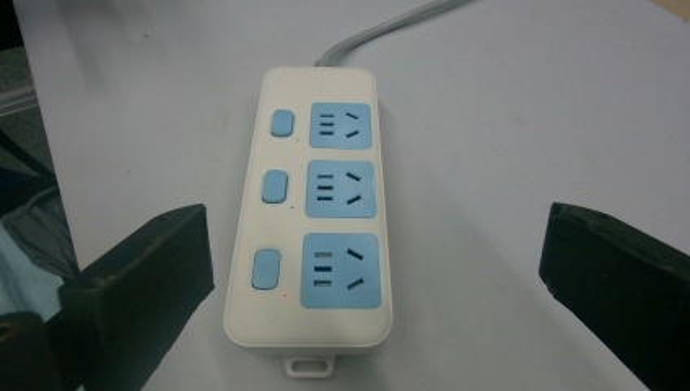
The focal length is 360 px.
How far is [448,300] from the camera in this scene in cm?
17.9

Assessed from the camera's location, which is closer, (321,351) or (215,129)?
(321,351)

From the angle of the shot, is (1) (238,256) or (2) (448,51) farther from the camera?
(2) (448,51)

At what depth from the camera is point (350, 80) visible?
0.22m

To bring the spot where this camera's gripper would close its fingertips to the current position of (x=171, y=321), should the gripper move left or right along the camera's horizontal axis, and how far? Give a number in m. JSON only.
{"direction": "left", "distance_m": 0.046}

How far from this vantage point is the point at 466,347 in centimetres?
16.8

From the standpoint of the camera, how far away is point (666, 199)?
21.5cm

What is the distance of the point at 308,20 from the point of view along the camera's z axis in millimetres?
295

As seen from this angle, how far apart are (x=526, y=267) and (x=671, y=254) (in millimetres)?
132

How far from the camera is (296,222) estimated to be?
0.17 meters

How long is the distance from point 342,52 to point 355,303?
0.20 meters

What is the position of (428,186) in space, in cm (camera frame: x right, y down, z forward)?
(5.1, -0.5, 21.4)

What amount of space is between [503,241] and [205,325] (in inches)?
6.38

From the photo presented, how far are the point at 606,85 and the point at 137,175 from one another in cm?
33.5

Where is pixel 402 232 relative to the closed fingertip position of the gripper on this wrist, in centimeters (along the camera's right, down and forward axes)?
(2.4, 1.4, 8.6)

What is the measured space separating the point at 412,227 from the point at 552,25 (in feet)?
0.79

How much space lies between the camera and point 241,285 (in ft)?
0.50

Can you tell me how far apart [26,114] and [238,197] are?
1.43 meters

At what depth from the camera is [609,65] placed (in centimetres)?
27.7

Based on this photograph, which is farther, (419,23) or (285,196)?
(419,23)

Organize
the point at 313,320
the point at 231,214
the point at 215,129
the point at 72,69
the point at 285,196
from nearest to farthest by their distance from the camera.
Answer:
the point at 313,320 < the point at 285,196 < the point at 231,214 < the point at 215,129 < the point at 72,69

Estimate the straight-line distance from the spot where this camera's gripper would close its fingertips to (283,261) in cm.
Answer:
6.1

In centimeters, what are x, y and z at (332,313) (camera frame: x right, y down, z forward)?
(-0.5, 4.9, 14.6)

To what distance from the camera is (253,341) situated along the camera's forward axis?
0.460 ft

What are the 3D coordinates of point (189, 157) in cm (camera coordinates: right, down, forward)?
(-9.6, -2.4, 22.0)

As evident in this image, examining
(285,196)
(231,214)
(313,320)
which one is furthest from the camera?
(231,214)

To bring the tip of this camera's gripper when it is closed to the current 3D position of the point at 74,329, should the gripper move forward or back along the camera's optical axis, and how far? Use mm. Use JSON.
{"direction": "back", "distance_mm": 56}
